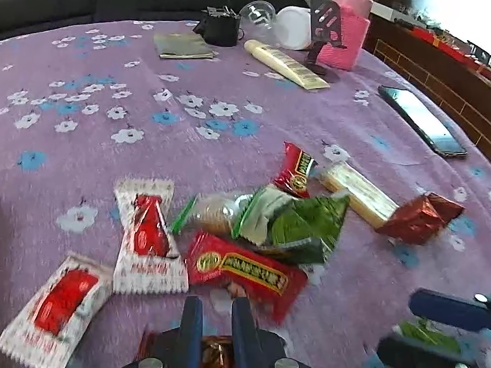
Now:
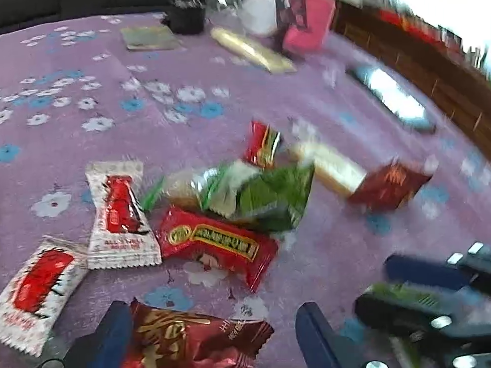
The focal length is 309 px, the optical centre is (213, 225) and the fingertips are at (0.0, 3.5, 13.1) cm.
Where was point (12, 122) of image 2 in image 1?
[39, 126]
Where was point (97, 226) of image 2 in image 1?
[124, 247]
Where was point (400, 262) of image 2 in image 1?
[426, 299]
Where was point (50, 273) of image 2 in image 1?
[73, 294]
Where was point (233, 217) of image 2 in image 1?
[264, 247]
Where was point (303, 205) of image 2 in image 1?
[335, 237]
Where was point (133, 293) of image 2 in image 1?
[157, 320]
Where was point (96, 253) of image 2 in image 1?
[121, 276]
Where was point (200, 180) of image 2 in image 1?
[233, 206]
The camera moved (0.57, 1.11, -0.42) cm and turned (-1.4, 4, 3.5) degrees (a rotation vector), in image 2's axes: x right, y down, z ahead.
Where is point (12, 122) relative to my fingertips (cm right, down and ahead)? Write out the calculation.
In image 1: (39, 126)
Lens distortion: too large to triangulate
Estimated depth ~ 23.9 cm
Right of the camera ~ -19.4 cm
Down from the camera ~ -10.0 cm
From the fingertips = (right, down, depth) - fingertips = (-19.4, -10.0, 23.9) - (0.0, 3.5, 13.1) = (-19.4, -13.5, 10.8) cm
Is that point where the fingertips would close? no
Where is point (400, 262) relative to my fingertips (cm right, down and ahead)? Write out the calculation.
In image 1: (426, 299)
Lens distortion: too large to triangulate
Estimated depth ~ 17.0 cm
Right of the camera ~ 11.9 cm
Down from the camera ~ 2.4 cm
From the fingertips = (right, down, depth) - fingertips = (11.9, 2.4, 17.0) - (0.0, 3.5, 13.1) = (11.9, -1.1, 3.9) cm
Is that point where the fingertips would close? no
